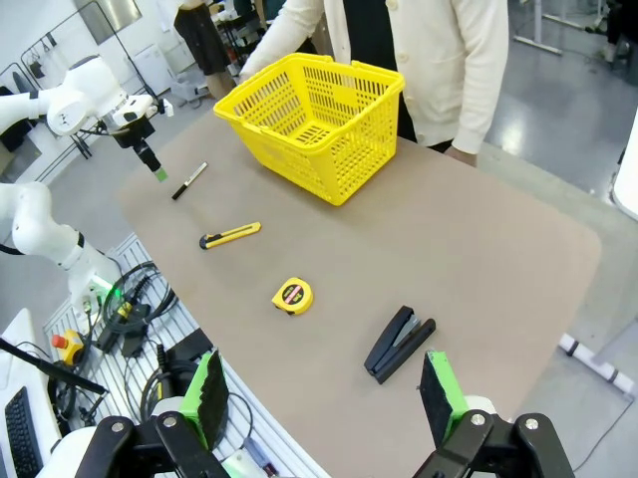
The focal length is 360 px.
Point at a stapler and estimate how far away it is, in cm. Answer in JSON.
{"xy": [404, 334], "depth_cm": 51.1}
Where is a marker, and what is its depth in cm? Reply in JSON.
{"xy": [204, 164], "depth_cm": 94.5}
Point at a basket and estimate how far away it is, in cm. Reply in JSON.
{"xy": [315, 119], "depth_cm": 89.4}
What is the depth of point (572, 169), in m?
1.682
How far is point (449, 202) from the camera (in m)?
0.650
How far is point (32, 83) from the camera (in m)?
2.789
